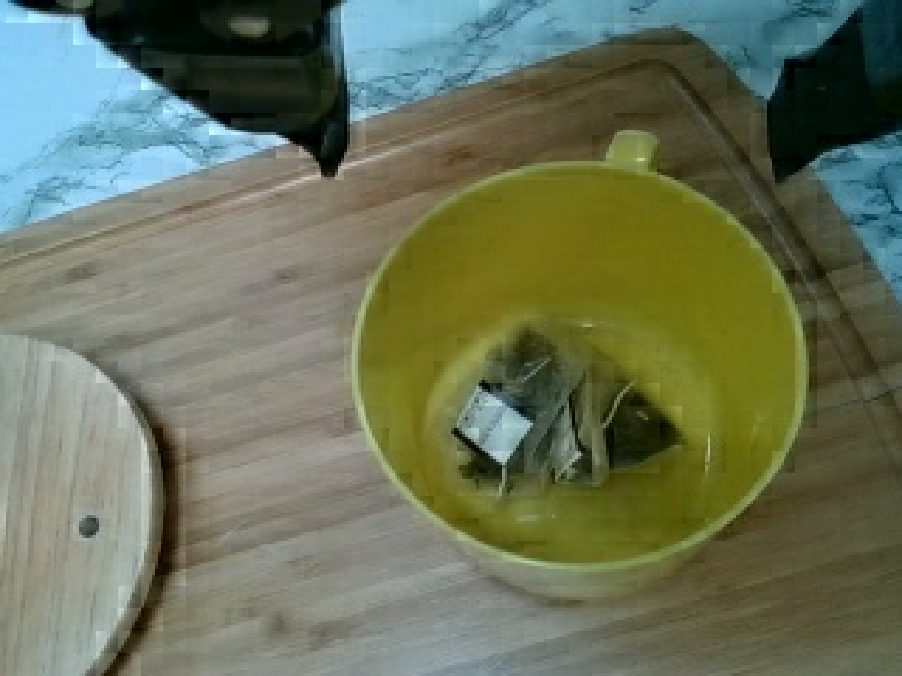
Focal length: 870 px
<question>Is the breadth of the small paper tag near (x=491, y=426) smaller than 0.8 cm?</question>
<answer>No</answer>
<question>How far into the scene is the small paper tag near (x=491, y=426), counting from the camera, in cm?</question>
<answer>26.1 cm</answer>
